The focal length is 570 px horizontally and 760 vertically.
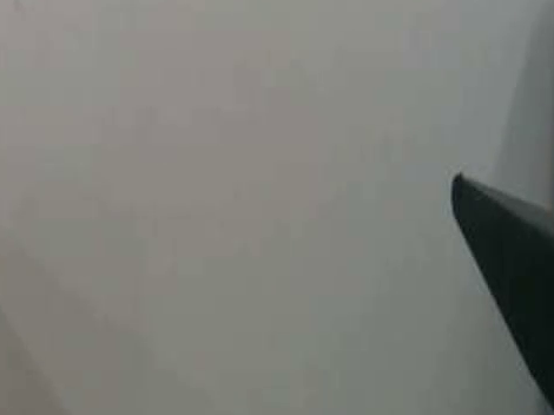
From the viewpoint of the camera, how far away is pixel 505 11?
73.1 cm

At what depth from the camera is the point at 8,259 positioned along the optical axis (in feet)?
2.266

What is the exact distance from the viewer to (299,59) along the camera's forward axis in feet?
2.295

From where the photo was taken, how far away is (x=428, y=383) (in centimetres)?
84.2

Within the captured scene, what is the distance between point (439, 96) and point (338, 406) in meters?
0.340

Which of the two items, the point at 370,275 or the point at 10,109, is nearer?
the point at 10,109

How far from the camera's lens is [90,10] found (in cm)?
63.9

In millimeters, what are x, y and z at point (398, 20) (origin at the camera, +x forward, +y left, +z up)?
(710, -143, 170)

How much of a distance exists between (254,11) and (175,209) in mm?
208

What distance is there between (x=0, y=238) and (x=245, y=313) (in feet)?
1.068

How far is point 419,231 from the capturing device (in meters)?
0.783

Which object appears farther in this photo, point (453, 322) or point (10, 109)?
point (453, 322)

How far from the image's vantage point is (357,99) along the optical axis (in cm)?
72.5

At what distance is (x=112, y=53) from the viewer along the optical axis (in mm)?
656

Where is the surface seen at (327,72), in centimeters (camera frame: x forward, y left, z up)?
(71.0, -5.8, 12.4)

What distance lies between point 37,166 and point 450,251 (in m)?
0.539

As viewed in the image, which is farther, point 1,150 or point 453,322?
point 453,322

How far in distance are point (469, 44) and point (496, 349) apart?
0.321 meters

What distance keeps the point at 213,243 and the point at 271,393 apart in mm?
183

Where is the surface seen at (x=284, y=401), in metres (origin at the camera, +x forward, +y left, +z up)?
(0.810, -0.007, -0.198)

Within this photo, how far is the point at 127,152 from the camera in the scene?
2.257ft
